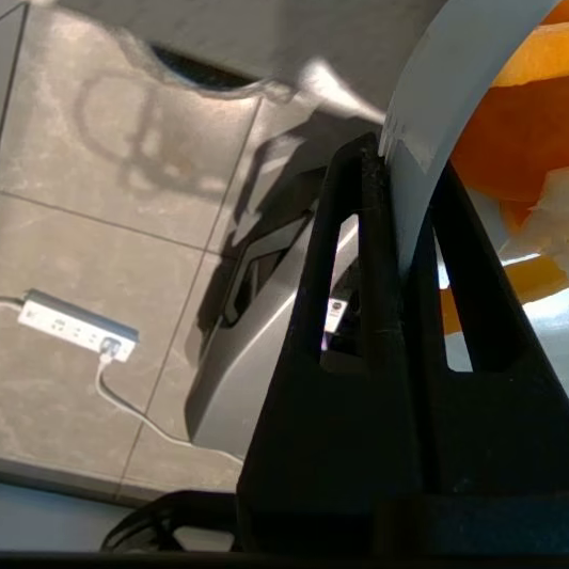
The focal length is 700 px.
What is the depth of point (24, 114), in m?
1.099
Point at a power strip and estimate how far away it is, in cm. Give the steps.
Position in the image: (50, 314)
Edges: (22, 304), (134, 348)
Apparent size = √((134 - 22)² + (348 - 304)²) = 120 px
Physical size ≈ 21.2 cm
Depth = focal length · physical size / apparent size = 700 · 21.2 / 120 = 123.7 cm
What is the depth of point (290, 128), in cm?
115.0
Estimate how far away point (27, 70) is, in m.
1.065
